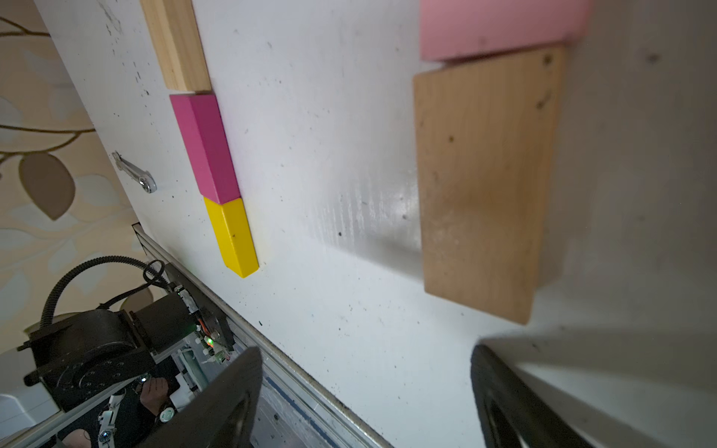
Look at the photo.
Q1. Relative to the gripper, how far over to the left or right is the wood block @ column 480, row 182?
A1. right by 2.7 centimeters

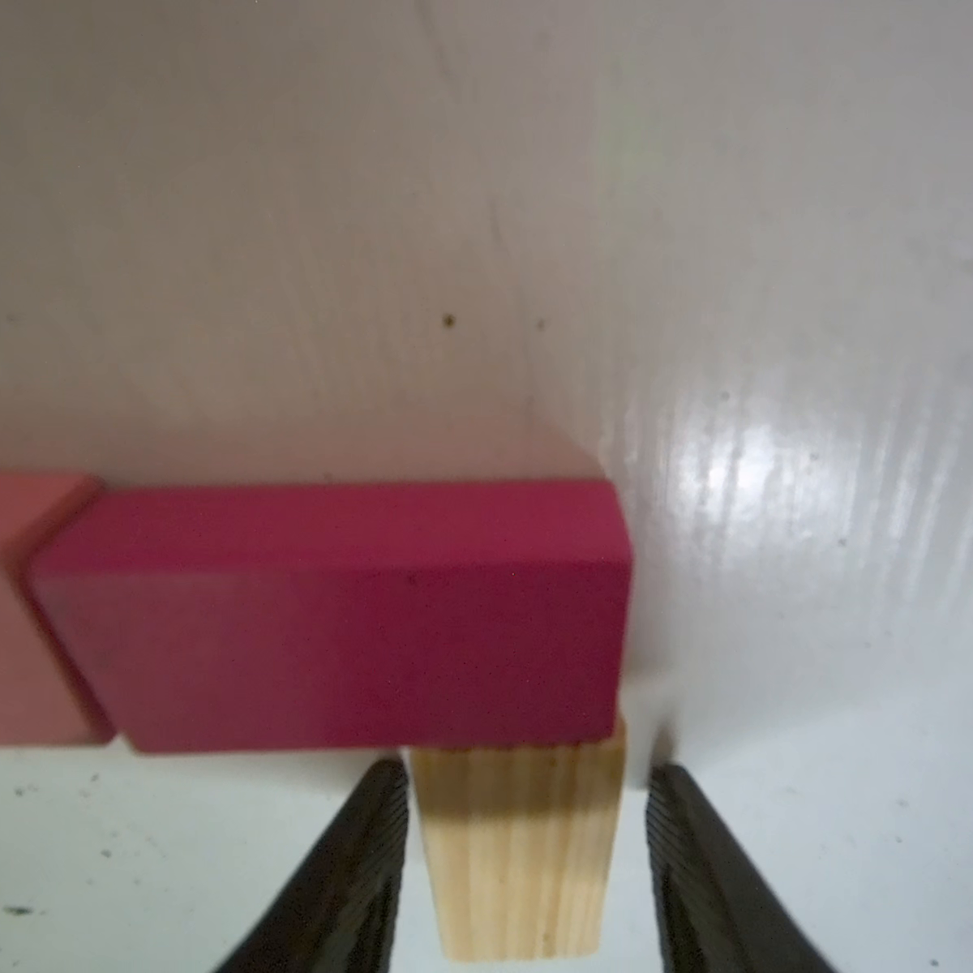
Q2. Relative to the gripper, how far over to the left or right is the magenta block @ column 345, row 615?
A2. left by 1.9 centimeters

